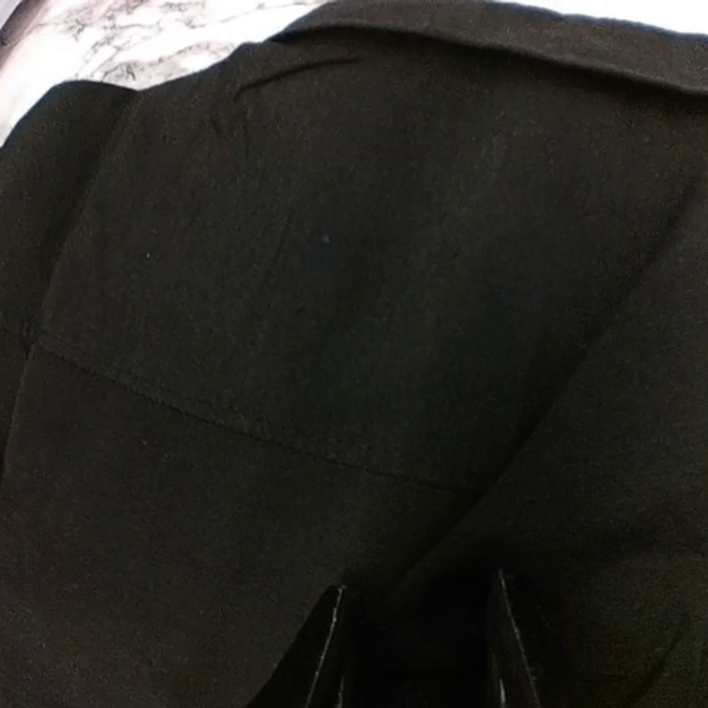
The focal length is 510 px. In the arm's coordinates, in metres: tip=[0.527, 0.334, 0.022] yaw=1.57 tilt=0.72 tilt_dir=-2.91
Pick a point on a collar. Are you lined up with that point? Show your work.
Collar: pixel (581, 50)
Spot straight below the gripper: (412, 607)
Error right in the image ≈ 0.048 m
Error up in the image ≈ 0.126 m
Image right, in the arm's axes = (cos(yaw), sin(yaw)) = (cos(1.57), sin(1.57)) = (0.001, 1.000)
Image up, in the arm's axes = (-sin(yaw), cos(yaw)) = (-1.000, 0.001)
Move = error right × image right + error up × image up = 0.048 × (0.001, 1.000) + 0.126 × (-1.000, 0.001) = (-0.126, 0.048) m
New position = tip + move = (0.527, 0.334) + (-0.126, 0.048) = (0.401, 0.382) m
Distance to move = √((-0.126)² + 0.048²) = 0.135 m
Lined up (within 0.02 m)? 0.135 ≥ 0.02, so no
